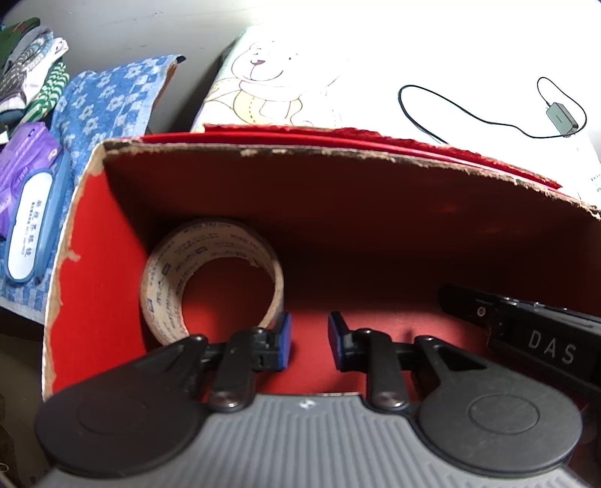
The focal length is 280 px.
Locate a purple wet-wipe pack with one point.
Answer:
(26, 151)

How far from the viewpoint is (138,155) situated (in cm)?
9.4

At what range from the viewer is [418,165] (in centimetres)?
10.0

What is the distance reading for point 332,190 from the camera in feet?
0.41

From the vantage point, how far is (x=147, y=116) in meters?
0.28

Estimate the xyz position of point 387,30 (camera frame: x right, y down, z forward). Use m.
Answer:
(0.135, -0.372, 0.350)

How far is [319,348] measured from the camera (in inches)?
7.62

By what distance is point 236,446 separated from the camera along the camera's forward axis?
45 mm

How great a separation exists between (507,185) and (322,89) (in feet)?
0.85

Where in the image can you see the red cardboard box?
[94,270]

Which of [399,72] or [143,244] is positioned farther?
[399,72]

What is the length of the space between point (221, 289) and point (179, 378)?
0.460 feet

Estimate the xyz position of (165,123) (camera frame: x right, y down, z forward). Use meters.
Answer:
(-0.337, -0.302, 0.554)

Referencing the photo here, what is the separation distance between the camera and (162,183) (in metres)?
0.12

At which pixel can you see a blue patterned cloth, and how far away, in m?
[101, 109], 0.284 m

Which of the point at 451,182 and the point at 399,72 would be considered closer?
the point at 451,182

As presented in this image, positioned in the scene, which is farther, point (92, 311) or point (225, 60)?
point (225, 60)

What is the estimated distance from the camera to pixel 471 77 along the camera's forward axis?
13.69 inches

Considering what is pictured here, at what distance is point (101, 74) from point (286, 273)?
0.49m

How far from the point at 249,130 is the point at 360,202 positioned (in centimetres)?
6.3
